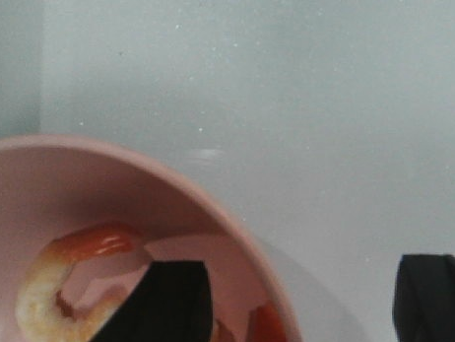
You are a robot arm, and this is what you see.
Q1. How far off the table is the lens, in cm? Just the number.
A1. 17.1

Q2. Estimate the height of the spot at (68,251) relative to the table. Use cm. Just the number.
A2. 2.5

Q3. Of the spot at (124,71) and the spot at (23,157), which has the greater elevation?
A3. spot at (23,157)

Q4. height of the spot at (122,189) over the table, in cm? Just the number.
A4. 3.8

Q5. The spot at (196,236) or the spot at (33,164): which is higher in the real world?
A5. spot at (33,164)

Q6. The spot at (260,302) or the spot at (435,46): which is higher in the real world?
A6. spot at (260,302)

